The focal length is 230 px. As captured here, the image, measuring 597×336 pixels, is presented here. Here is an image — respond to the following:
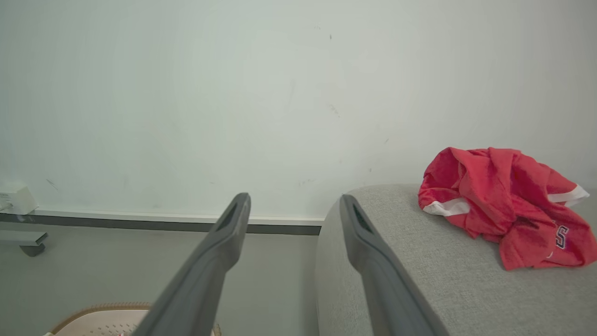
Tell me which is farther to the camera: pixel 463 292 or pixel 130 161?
pixel 130 161

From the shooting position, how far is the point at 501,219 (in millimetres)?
240

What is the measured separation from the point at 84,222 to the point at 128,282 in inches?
14.07

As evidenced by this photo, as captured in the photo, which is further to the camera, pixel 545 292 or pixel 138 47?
pixel 138 47

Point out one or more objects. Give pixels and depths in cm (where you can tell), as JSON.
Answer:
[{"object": "seat", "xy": [419, 280]}, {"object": "crumpled garment", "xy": [503, 205], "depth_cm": 23.7}]

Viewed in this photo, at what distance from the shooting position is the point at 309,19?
502 millimetres

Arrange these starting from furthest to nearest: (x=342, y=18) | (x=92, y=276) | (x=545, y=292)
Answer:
(x=92, y=276) > (x=342, y=18) > (x=545, y=292)

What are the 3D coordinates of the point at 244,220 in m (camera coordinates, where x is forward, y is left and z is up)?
(0.098, 0.023, -0.015)

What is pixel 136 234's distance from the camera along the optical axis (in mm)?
783

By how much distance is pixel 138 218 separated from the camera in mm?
767

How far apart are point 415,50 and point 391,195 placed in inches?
14.87

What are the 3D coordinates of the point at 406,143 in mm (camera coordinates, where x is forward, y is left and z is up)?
(636, -304, 120)

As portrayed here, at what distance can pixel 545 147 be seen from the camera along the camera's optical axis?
2.057ft

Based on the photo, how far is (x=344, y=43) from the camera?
523 mm

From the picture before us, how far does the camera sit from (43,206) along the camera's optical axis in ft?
2.503

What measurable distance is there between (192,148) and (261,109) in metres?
0.234

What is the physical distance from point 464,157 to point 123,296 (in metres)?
0.802

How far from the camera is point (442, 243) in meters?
0.282
